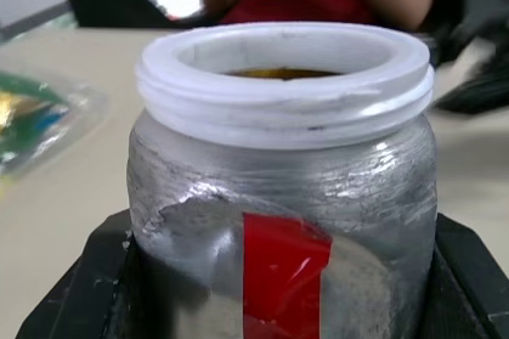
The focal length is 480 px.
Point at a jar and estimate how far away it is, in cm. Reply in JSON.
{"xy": [284, 196], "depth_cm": 6.0}
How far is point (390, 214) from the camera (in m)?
0.06
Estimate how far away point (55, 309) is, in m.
0.07
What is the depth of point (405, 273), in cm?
6.7
